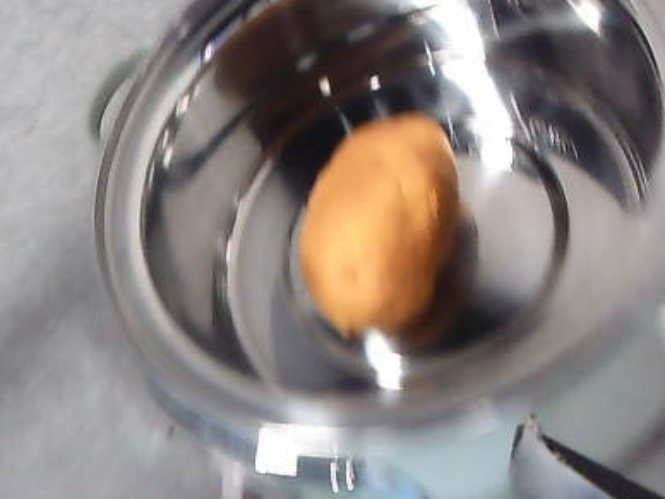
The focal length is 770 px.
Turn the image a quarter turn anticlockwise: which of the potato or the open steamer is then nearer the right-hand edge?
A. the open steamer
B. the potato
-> A.
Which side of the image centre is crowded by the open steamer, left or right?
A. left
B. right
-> A.
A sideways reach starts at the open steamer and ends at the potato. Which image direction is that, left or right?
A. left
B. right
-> B.
